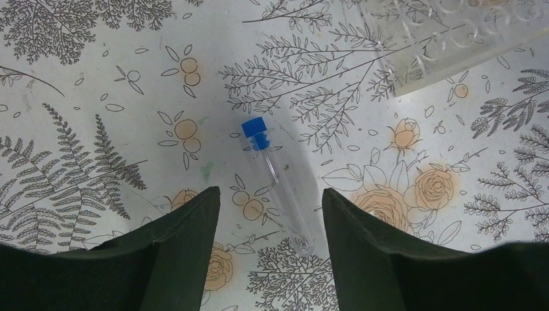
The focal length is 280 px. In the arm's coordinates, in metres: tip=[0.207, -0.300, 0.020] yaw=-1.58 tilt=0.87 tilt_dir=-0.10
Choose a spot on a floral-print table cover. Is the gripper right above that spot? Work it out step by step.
Floral-print table cover: pixel (138, 78)
Where the gripper would land: (269, 189)
Offset right in the picture ≈ -0.075 m
Offset up in the picture ≈ 0.064 m
Picture right, in the arm's axes = (cos(yaw), sin(yaw)) = (cos(-1.58), sin(-1.58)) = (-0.009, -1.000)
Picture up, in the arm's axes = (-sin(yaw), cos(yaw)) = (1.000, -0.009)
Move = offset right × picture right + offset up × picture up = -0.075 × (-0.009, -1.000) + 0.064 × (1.000, -0.009) = (0.065, 0.074) m
Goal = tip + move = (0.207, -0.300) + (0.065, 0.074) = (0.272, -0.226) m
Length of the move = √(0.065² + 0.074²) = 0.098 m
Lined up (within 0.02 m)? 0.098 ≥ 0.02, so no
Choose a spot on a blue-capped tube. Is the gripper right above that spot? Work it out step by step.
Blue-capped tube: pixel (275, 175)
Where the gripper would land: (269, 189)
Offset right in the picture ≈ 0.004 m
Offset up in the picture ≈ 0.009 m
Picture right, in the arm's axes = (cos(yaw), sin(yaw)) = (cos(-1.58), sin(-1.58)) = (-0.009, -1.000)
Picture up, in the arm's axes = (-sin(yaw), cos(yaw)) = (1.000, -0.009)
Move = offset right × picture right + offset up × picture up = 0.004 × (-0.009, -1.000) + 0.009 × (1.000, -0.009) = (0.009, -0.004) m
Goal = tip + move = (0.207, -0.300) + (0.009, -0.004) = (0.216, -0.304) m
Length of the move = √(0.009² + (-0.004)²) = 0.010 m
Lined up (within 0.02 m)? 0.010 < 0.02, so yes
